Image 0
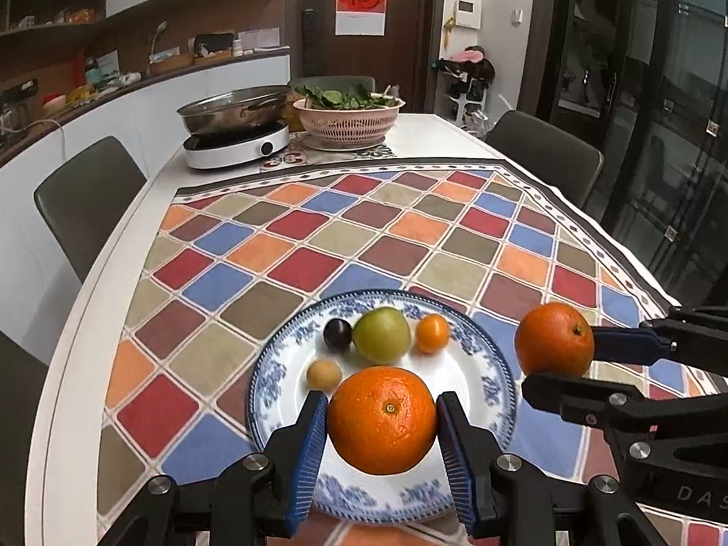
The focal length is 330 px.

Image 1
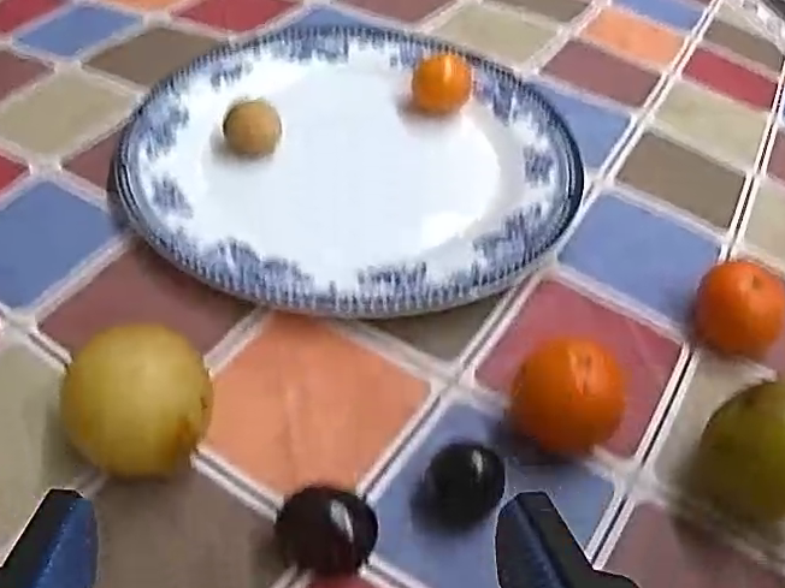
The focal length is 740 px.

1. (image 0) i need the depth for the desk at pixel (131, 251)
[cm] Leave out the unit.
40
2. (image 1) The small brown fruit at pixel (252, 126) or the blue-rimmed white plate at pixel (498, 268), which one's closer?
blue-rimmed white plate
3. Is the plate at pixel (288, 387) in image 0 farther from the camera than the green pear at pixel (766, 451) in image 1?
yes
